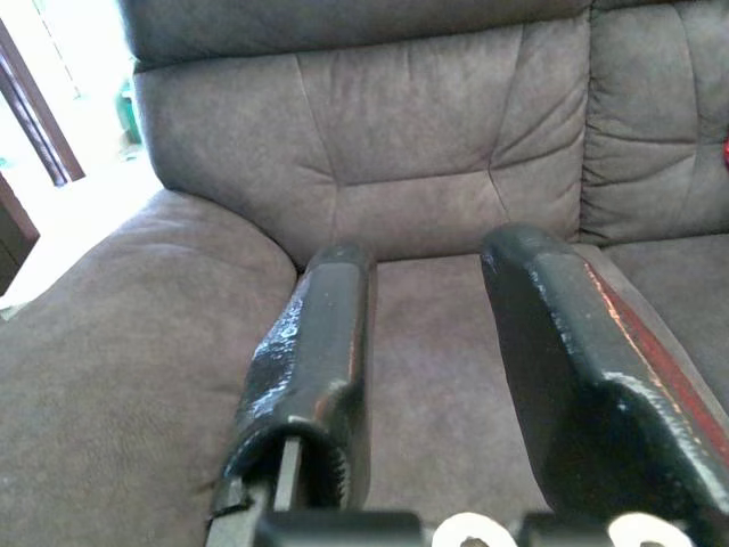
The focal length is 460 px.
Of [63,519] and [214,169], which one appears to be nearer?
[63,519]

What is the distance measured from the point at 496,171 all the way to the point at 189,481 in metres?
0.54

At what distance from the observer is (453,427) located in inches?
16.66

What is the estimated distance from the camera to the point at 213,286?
0.55 meters

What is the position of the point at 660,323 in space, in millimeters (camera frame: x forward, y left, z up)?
(522, -339, -71)

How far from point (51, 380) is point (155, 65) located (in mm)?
474

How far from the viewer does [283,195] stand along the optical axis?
2.163 feet

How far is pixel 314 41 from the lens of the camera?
0.63 meters

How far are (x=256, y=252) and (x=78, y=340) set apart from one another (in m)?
0.27

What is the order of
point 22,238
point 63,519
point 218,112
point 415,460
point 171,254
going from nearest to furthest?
point 63,519 → point 415,460 → point 171,254 → point 218,112 → point 22,238

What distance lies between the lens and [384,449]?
41.7 cm

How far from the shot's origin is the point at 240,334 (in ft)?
1.73

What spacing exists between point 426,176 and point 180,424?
0.44m

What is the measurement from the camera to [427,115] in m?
0.64

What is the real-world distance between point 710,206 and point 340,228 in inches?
20.38

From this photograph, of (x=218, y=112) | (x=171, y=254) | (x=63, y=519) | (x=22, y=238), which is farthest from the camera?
(x=22, y=238)

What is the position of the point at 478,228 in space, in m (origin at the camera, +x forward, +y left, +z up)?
(0.666, -0.167, 0.048)

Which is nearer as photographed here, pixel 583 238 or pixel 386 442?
pixel 386 442

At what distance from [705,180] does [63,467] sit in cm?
79.8

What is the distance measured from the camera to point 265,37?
2.060 feet

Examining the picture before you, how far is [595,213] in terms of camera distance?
2.236ft

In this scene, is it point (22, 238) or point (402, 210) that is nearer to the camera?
point (402, 210)

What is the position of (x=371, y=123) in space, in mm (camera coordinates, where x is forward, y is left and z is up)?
(638, -11, 190)
